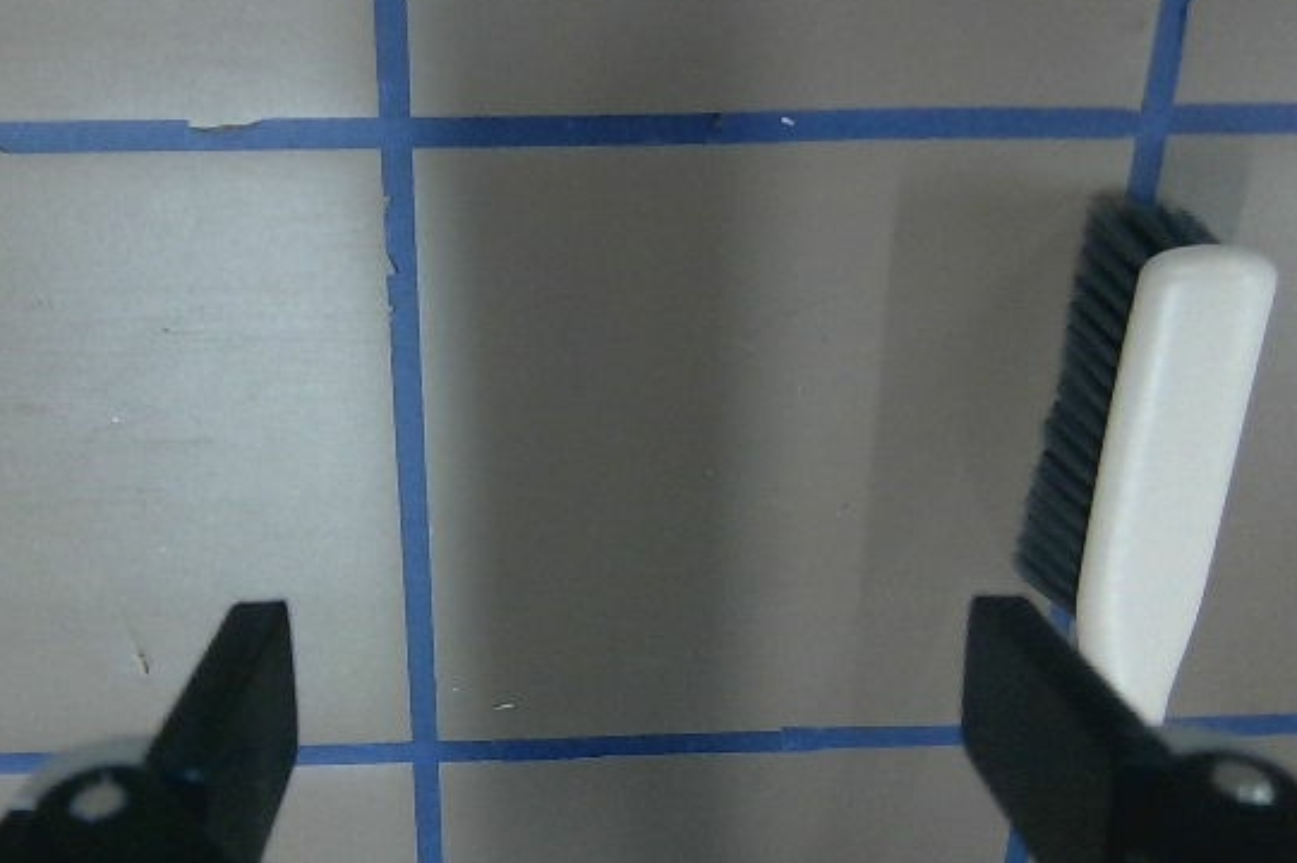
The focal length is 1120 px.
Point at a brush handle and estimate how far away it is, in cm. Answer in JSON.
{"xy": [1192, 341], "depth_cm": 33.6}
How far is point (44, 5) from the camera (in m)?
0.34
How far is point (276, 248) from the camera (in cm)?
36.4
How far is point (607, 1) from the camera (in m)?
0.34
